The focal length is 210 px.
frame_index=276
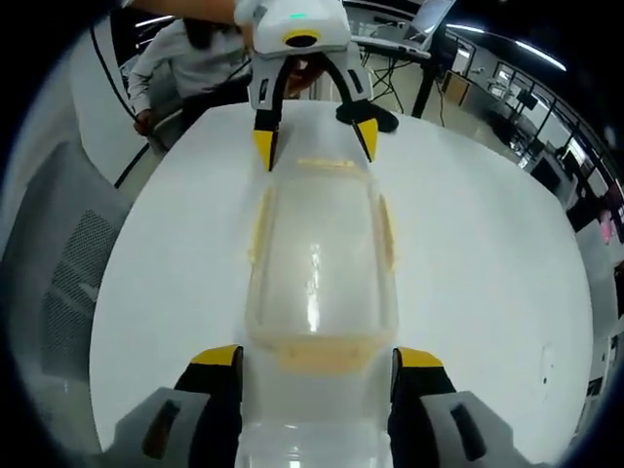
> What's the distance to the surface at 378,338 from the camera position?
139mm.
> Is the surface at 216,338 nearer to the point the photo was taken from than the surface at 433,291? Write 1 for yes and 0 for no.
1
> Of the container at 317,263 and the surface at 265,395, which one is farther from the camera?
The container at 317,263.
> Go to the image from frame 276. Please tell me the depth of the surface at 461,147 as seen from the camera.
297mm.
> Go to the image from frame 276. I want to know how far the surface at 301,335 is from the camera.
139mm.
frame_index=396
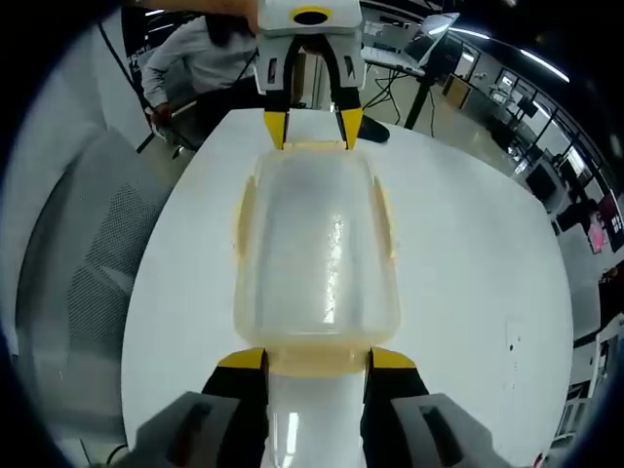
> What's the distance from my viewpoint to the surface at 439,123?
1951mm.
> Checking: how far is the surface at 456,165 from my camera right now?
377mm.
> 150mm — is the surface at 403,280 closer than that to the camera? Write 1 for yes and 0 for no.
0
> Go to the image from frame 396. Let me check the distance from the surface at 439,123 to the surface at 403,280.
2853mm.
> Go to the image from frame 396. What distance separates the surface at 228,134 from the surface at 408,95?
3147mm.
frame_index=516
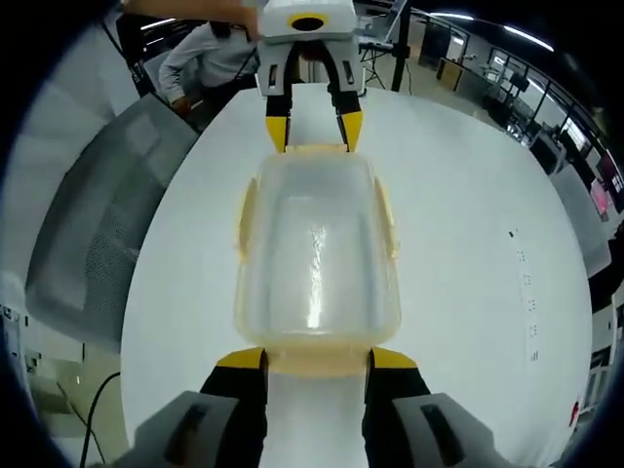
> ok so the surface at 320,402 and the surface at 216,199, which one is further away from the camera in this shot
The surface at 216,199.
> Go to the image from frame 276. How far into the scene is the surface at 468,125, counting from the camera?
2018mm.
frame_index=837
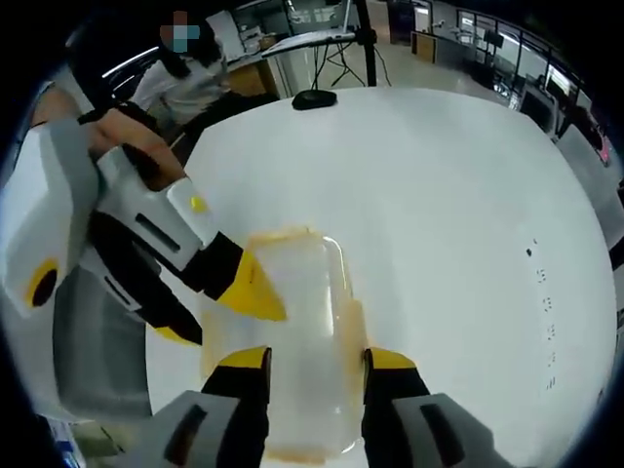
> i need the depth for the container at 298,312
204mm.
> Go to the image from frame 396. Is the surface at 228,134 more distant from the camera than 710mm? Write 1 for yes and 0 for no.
0
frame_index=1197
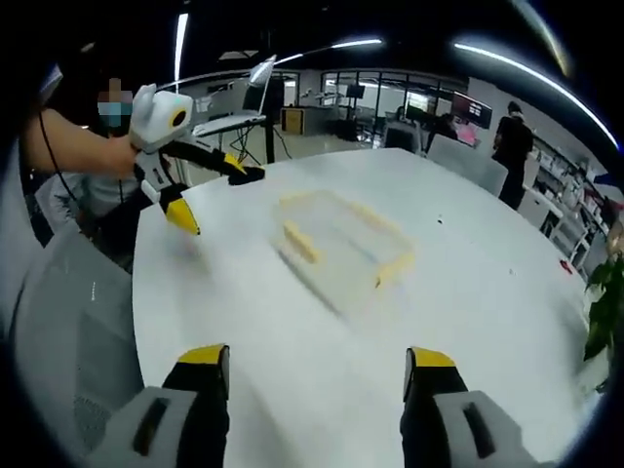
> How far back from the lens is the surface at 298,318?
225mm.
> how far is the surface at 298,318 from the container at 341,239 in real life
159mm.
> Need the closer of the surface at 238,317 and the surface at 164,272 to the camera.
The surface at 238,317.
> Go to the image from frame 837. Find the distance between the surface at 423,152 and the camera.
270mm.
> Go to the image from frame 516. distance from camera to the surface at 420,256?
215mm.
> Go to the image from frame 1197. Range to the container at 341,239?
337mm.
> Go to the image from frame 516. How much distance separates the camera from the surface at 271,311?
177mm.
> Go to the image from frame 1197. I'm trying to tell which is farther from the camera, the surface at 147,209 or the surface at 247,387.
The surface at 147,209.
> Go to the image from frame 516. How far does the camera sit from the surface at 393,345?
173mm.
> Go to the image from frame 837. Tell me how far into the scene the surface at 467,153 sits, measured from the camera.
258mm.
